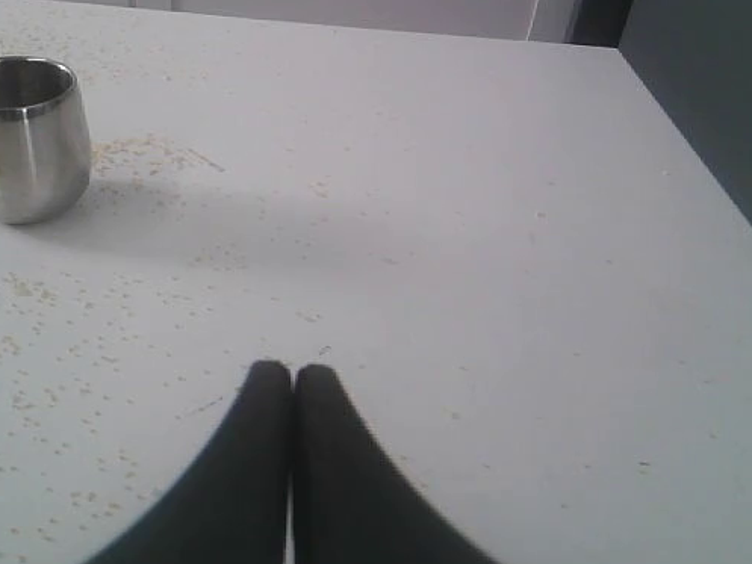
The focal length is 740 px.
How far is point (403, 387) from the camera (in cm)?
34.6
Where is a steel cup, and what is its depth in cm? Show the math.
Position in the image: (15, 136)
Edge pixels: (4, 56), (29, 223)
Apparent size = √((29 - 4)² + (223 - 56)²) = 169 px
Real size ≈ 9.7 cm
Depth = focal length × real size / apparent size = 740 × 9.7 / 169 = 42.5 cm
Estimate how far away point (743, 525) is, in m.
0.30
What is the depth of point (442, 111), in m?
0.57
